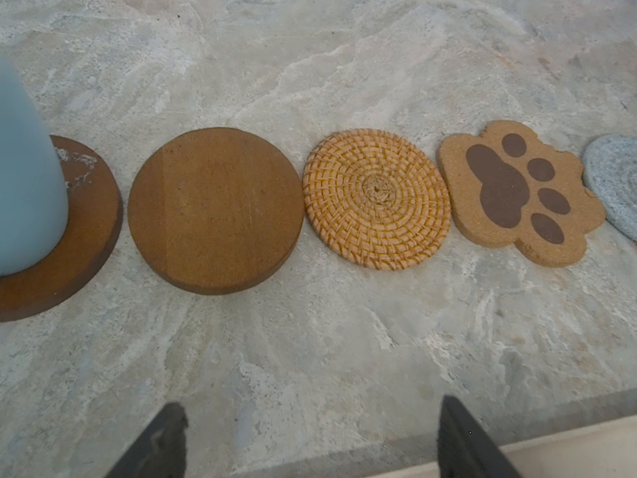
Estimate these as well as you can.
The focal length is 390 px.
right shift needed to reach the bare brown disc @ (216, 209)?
nope

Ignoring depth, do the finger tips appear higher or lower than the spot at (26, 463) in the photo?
higher

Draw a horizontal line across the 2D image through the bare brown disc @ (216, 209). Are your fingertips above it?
nope

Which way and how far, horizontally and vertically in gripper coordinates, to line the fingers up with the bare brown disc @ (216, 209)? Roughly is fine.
5 cm left / 3 cm down

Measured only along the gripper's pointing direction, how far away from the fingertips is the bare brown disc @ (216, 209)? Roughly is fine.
15 cm

